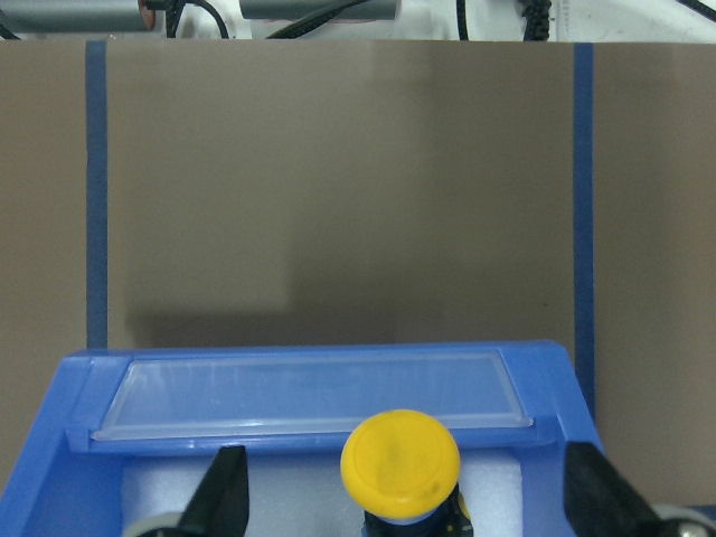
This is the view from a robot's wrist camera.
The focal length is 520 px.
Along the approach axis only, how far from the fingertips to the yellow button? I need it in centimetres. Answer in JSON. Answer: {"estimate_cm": 0.7}
